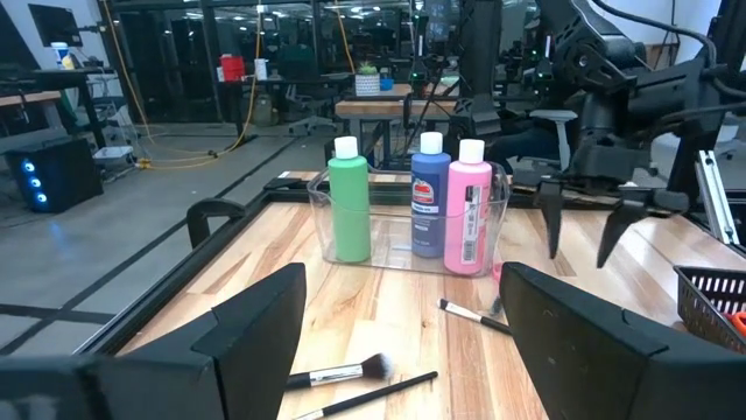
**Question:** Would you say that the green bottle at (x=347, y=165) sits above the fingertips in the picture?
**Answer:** yes

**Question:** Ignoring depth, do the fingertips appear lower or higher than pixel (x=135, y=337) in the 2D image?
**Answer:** higher

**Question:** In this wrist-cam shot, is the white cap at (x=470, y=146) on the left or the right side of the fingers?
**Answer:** right

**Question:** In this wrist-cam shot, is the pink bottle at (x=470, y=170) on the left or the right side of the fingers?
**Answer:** right

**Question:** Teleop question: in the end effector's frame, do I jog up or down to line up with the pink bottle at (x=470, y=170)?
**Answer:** down

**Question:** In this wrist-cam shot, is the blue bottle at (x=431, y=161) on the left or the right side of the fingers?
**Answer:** right

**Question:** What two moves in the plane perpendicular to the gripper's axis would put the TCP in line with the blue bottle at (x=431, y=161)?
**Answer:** 2.1 inches to the right; 1.5 inches down

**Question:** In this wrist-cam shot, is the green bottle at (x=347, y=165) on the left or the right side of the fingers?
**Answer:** left

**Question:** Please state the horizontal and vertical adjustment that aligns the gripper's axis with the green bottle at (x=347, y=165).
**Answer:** 1.8 inches to the left; 1.8 inches down

